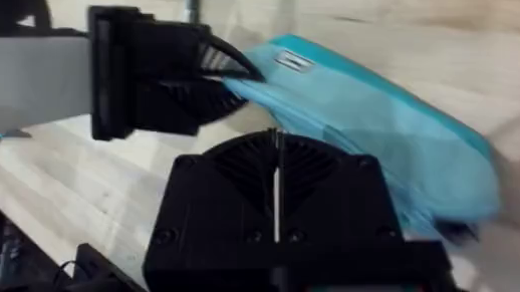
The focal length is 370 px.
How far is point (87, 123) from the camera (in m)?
0.579
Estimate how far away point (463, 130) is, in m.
0.269
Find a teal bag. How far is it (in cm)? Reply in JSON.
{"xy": [334, 104], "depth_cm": 26.6}
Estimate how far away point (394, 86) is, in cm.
30.6
